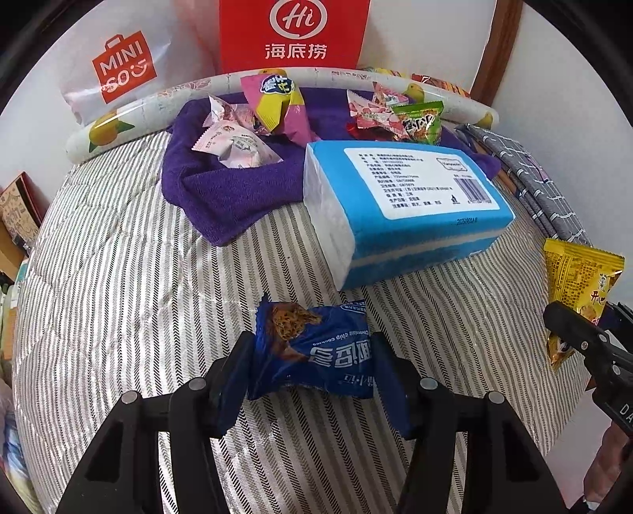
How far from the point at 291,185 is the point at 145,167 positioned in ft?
0.632

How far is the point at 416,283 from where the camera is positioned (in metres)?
0.167

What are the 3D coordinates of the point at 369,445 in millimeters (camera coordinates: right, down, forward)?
(32, 96, 110)

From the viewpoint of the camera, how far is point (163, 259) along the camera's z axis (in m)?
0.157

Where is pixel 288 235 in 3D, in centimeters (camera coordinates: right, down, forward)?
(-1.8, -2.9, 17.7)

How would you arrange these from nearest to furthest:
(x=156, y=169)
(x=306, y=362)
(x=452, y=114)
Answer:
1. (x=306, y=362)
2. (x=156, y=169)
3. (x=452, y=114)

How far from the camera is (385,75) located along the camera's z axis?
0.921 ft

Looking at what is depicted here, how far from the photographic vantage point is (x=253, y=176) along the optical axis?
157 mm

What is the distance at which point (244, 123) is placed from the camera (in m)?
0.218

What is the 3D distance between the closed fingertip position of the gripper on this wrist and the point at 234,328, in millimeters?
47

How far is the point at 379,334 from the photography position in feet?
0.362

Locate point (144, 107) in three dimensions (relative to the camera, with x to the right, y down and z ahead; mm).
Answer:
(-223, -223, 206)

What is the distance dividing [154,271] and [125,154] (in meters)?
0.228

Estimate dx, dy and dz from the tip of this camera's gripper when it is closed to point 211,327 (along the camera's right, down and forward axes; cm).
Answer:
(-6.1, -0.3, 0.6)

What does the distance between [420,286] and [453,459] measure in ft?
0.457

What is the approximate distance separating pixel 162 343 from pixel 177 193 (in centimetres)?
10.0

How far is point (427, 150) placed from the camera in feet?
0.522

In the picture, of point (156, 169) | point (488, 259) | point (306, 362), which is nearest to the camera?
point (306, 362)

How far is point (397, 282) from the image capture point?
165 mm

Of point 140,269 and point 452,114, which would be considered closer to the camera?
point 140,269

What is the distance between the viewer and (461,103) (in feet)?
1.093

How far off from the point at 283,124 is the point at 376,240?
0.163 metres

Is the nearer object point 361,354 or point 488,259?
point 361,354

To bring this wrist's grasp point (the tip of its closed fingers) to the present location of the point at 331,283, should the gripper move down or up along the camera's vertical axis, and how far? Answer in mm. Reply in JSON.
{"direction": "up", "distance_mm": 29}

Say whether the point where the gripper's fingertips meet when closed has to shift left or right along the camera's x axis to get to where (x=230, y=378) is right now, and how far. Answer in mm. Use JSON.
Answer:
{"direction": "left", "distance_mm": 29}

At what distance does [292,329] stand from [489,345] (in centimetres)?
15.2

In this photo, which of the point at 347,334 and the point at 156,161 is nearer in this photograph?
the point at 347,334
